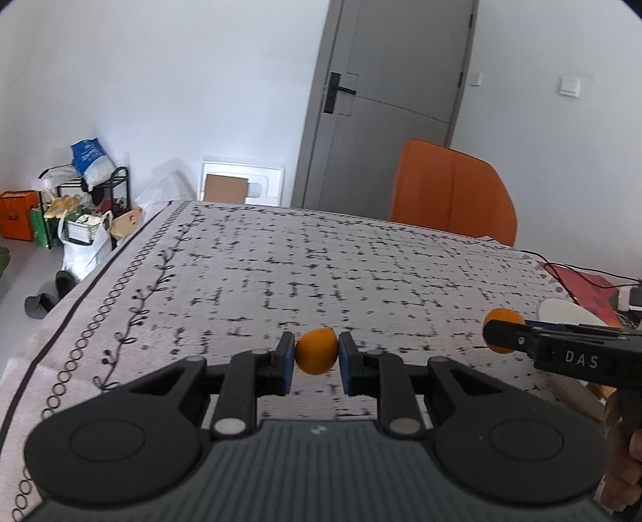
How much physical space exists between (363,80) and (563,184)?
1.120 meters

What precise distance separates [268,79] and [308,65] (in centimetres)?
22.3

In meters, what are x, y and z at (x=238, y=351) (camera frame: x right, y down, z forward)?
(-0.055, 0.058, 0.198)

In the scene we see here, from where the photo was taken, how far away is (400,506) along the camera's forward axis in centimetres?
3.7

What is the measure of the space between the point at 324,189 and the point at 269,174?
0.320 m

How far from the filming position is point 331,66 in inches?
51.45

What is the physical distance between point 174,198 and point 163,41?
0.915 metres

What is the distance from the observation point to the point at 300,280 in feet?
0.952

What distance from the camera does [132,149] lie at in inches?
54.32

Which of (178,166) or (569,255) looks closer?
(569,255)

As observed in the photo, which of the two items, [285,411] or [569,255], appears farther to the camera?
[569,255]

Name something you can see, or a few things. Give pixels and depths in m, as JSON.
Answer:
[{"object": "grey door", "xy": [385, 100], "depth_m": 1.435}, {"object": "small oval orange fruit", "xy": [316, 350], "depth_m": 0.127}, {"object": "counter", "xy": [321, 273], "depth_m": 0.311}]

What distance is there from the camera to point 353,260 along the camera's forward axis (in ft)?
1.140

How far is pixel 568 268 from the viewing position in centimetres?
55.7

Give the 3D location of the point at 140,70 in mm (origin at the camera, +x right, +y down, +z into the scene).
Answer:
(-975, -1087, 1150)

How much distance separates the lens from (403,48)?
1.273 metres

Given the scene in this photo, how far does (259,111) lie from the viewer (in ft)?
4.614

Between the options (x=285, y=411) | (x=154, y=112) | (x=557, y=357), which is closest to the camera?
(x=557, y=357)
